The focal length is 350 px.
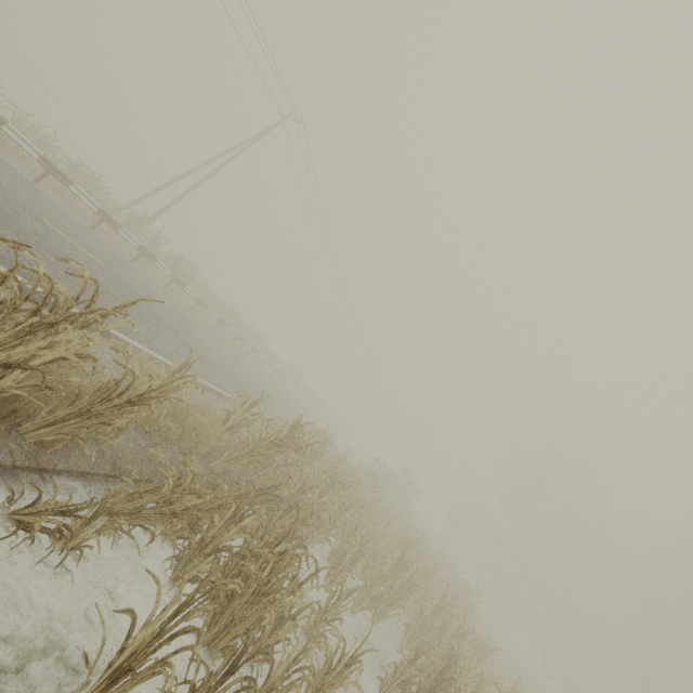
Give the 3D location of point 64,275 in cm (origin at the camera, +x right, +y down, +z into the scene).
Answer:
(-578, -145, 711)

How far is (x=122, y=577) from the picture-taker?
4.36 m

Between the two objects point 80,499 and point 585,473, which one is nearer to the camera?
point 80,499

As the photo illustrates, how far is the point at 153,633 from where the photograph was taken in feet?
9.00

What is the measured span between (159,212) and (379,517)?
1962 centimetres

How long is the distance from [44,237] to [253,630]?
28.6 feet

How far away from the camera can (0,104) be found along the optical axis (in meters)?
20.1

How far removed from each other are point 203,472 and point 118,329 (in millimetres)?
3693

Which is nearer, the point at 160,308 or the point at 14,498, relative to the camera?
the point at 14,498

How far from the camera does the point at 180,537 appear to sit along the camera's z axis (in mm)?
4777

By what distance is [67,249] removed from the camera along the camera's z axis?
826 cm

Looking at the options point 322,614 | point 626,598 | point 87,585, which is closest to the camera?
point 87,585

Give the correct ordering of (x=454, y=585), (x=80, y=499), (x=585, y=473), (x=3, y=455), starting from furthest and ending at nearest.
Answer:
1. (x=585, y=473)
2. (x=454, y=585)
3. (x=80, y=499)
4. (x=3, y=455)

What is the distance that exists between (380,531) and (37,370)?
11323 mm

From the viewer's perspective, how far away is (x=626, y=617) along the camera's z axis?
25641 mm

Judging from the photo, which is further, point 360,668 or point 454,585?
point 454,585

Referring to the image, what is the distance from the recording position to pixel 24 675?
2.96 metres

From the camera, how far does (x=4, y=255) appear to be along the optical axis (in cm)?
574
